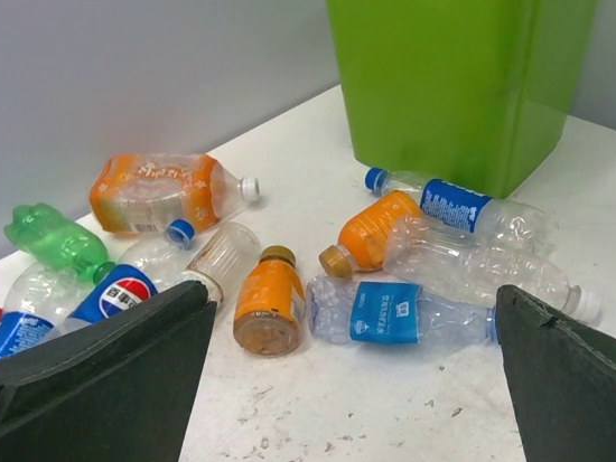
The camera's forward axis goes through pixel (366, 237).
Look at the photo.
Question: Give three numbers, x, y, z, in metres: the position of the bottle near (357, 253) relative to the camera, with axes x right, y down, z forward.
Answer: (-0.010, 0.017, 0.515)

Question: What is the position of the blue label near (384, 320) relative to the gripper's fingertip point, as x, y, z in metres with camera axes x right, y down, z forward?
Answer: (0.022, 0.060, 0.301)

